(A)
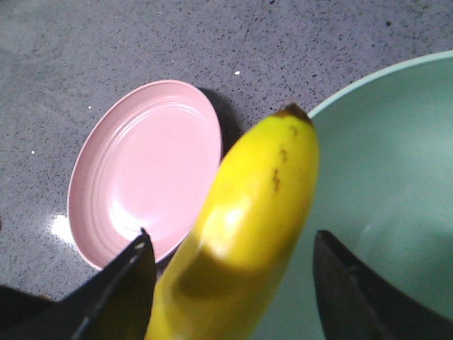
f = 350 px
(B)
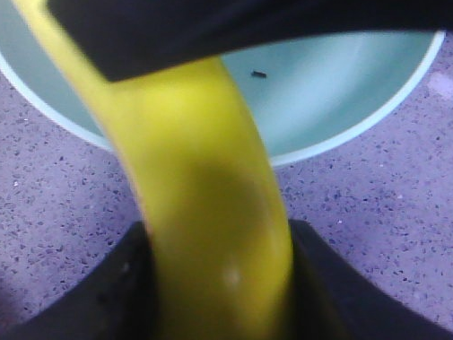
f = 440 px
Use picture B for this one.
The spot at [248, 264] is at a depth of 91 mm.
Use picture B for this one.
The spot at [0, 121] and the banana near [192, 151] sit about 198 mm from each other.
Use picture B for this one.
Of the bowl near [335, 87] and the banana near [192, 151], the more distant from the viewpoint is the bowl.
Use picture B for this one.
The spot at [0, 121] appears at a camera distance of 246 mm.
